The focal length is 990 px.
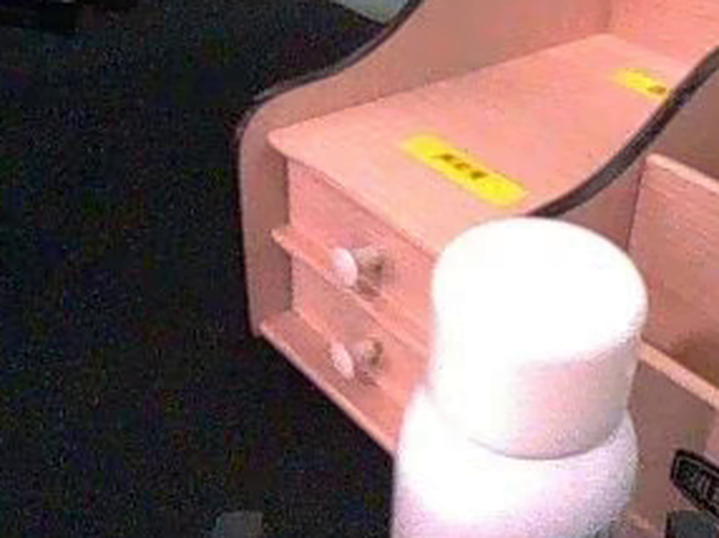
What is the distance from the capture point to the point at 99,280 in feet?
1.34

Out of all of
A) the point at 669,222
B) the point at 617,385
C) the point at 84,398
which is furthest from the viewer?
the point at 84,398

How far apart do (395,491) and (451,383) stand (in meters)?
0.03

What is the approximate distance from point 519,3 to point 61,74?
1.004 feet

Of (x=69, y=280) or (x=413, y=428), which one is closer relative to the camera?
(x=413, y=428)

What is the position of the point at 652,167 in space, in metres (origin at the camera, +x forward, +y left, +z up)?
(0.279, -0.084, 0.029)

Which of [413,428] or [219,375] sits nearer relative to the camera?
[413,428]

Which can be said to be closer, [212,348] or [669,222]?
[669,222]

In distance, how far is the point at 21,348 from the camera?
37.3cm

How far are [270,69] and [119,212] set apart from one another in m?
0.17

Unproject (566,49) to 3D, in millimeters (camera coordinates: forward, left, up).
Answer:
(403, -86, 91)

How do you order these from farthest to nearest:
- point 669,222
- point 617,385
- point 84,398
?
point 84,398
point 669,222
point 617,385

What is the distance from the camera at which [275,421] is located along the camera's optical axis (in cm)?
34.1

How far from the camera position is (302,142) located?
1.079ft

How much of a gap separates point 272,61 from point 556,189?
1.075ft

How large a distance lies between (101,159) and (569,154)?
0.843ft

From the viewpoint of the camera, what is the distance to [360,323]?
33.5cm

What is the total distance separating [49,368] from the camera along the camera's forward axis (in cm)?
36.3

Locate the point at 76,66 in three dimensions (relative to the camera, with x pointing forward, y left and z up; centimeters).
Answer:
(58.4, 16.5, 11.9)

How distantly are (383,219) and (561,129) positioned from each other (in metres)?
0.09

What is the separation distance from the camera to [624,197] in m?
0.28

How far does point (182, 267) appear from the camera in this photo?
0.41 metres

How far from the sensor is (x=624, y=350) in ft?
0.50
